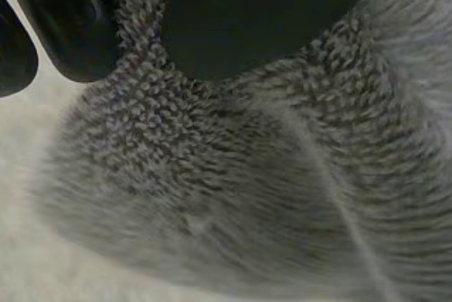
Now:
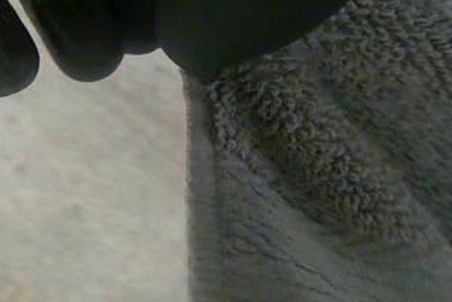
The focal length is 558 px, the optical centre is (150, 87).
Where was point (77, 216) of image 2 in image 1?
[46, 127]
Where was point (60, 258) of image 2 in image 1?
[12, 163]
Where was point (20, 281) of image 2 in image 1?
out of view
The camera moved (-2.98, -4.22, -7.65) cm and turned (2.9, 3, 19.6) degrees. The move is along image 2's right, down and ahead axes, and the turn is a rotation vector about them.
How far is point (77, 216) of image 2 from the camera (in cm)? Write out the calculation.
Same point in image 1: (46, 127)
Lens distortion: small
With the camera's turn undone = (46, 127) rotated by (-2.9, -3, -19.6) degrees = (40, 194)
Disparity in x = 40 − 77 = -37 px
Pixels from centre = 40 − 150 = -110 px
Depth = (focal length × move right − pixels from centre × move ahead) / disparity = (558 × (-2.98) − (-110) × (-7.65)) / (-37) = (-1662.84 − 841.5) / (-37) = -2504.34 / (-37) = 67.7 cm
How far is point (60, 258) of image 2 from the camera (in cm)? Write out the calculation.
Same point in image 1: (12, 163)
Lens distortion: small
With the camera's turn undone = (12, 163) rotated by (-2.9, -3, -19.6) degrees = (19, 241)
Disparity in x = 19 − 60 = -41 px
Pixels from centre = 19 − 150 = -131 px
Depth = (focal length × move right − pixels from centre × move ahead) / disparity = (558 × (-2.98) − (-131) × (-7.65)) / (-41) = (-1662.84 − 1002.15) / (-41) = -2664.99 / (-41) = 65.0 cm
